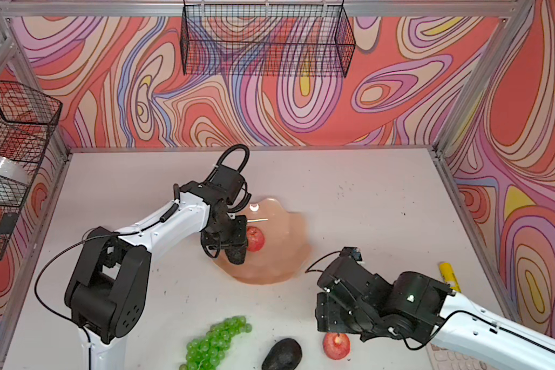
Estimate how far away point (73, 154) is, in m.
1.245
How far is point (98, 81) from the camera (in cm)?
108.7
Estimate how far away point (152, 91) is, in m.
1.122
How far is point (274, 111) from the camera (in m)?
1.181
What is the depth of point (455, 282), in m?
0.934
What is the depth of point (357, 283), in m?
0.570
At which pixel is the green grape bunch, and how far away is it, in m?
(204, 354), 0.798 m
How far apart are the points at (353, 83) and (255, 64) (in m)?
0.286
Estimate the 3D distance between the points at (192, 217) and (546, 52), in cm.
84.8
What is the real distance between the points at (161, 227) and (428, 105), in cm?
95.7
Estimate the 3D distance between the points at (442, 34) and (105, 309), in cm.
101.8
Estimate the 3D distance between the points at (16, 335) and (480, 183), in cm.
123.2
